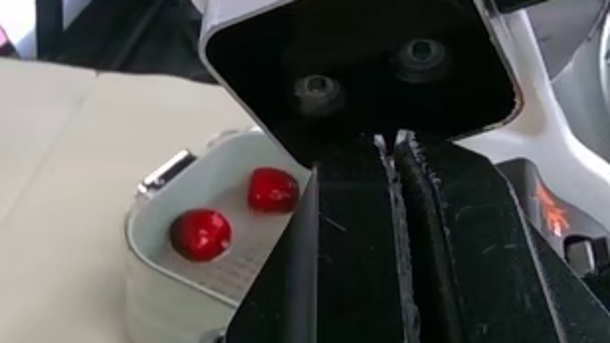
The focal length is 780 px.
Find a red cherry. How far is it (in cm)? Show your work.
Pixel: (201, 234)
Opposite edges: (169, 234), (230, 234)
Apparent size = 230 − 169 = 61 px
Real size ≈ 3.2 cm
Distance from the camera = focal length × real size ÷ apparent size = 780 × 3.2 ÷ 61 = 40.9 cm
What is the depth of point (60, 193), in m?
0.502
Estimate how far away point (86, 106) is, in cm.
60.7
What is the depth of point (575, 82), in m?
0.220
